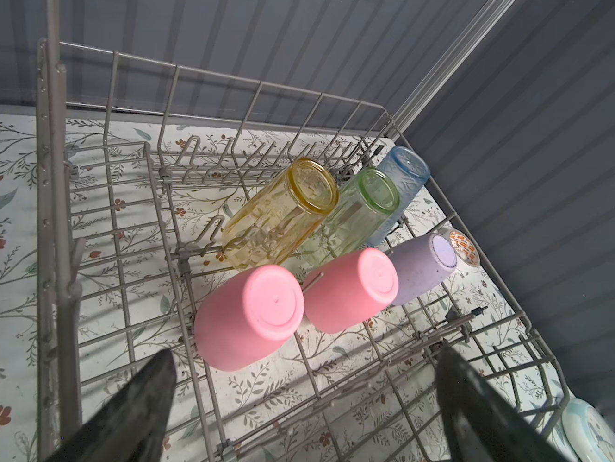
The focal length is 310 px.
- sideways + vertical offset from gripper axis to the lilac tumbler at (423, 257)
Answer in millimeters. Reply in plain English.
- To line the gripper up with the lilac tumbler at (423, 257) in its own frame, it should move 162 mm to the right and 177 mm down.
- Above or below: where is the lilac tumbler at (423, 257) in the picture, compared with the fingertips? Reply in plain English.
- In the picture, the lilac tumbler at (423, 257) is above the fingertips.
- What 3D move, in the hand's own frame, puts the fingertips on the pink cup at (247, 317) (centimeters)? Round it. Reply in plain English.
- The hand-frame displacement from the fingertips to the pink cup at (247, 317) is 4 cm to the left, 11 cm down and 12 cm forward.
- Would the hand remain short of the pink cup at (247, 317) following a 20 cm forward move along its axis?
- no
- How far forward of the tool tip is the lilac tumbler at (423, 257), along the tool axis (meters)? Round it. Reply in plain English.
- The remaining forward travel before the fingers are even with the lilac tumbler at (423, 257) is 0.27 m.
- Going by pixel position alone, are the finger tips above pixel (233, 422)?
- Yes.
